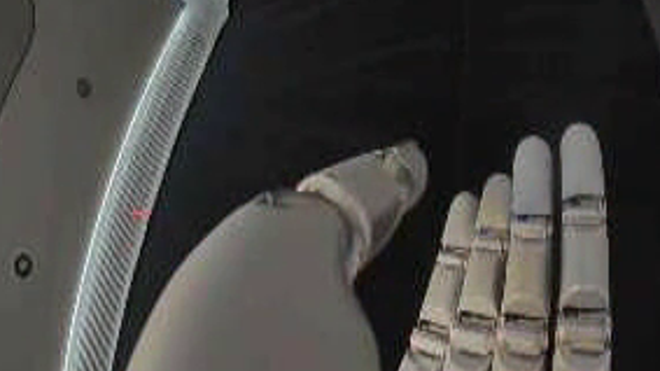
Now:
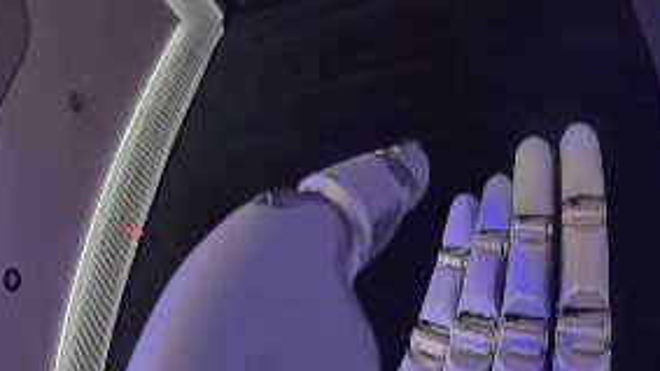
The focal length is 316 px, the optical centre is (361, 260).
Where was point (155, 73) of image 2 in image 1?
[161, 57]
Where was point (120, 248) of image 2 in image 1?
[128, 231]
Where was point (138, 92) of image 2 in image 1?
[145, 76]
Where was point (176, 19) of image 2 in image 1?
[180, 2]
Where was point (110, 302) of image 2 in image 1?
[120, 287]
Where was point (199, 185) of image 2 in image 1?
[208, 166]
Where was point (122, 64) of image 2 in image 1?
[128, 48]
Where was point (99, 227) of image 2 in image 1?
[108, 211]
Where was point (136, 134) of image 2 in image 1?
[143, 117]
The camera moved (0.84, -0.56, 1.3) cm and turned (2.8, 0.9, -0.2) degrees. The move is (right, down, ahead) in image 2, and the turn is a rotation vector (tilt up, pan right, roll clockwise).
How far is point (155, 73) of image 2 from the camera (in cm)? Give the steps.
Same point in image 1: (161, 57)
Lens distortion: too large to triangulate
Depth by eye ≈ 99.8 cm
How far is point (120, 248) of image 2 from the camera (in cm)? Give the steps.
Same point in image 1: (128, 231)
Lens distortion: too large to triangulate
Depth by eye ≈ 85.7 cm
